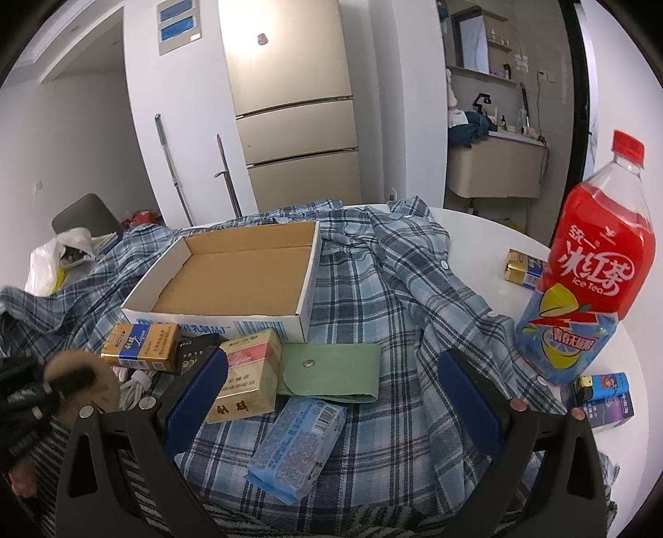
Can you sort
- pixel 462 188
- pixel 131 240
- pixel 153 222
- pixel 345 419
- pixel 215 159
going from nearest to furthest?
pixel 345 419 → pixel 131 240 → pixel 462 188 → pixel 215 159 → pixel 153 222

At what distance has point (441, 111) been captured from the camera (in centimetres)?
98.7

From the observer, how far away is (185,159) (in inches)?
55.38

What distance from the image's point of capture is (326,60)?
2.560 feet

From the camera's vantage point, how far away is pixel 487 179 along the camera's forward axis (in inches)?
47.19

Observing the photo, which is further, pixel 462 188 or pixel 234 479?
pixel 462 188

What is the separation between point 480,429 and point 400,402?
0.410ft

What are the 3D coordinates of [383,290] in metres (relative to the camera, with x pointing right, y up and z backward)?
(0.058, -0.015, -0.277)

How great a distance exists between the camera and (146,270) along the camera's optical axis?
0.374 metres

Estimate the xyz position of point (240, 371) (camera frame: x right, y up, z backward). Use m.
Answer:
(-0.064, -0.067, -0.163)

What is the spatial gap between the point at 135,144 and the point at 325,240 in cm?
355.2

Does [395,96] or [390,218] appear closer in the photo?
[390,218]

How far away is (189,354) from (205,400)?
152 mm

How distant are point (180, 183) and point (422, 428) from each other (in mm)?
1933

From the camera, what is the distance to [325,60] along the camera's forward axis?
0.780m

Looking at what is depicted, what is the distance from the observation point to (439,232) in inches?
12.76

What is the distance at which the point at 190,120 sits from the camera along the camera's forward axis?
4.092ft

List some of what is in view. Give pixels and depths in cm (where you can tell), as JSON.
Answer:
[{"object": "blue plaid shirt", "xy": [373, 282], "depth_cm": 28.7}, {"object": "blue carton", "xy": [617, 411]}, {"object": "small yellow carton", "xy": [522, 269], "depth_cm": 25.1}, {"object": "blue tissue pack", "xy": [298, 445], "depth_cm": 13.7}, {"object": "green snap pouch", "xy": [331, 372], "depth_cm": 18.7}, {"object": "white cable", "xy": [137, 382]}]
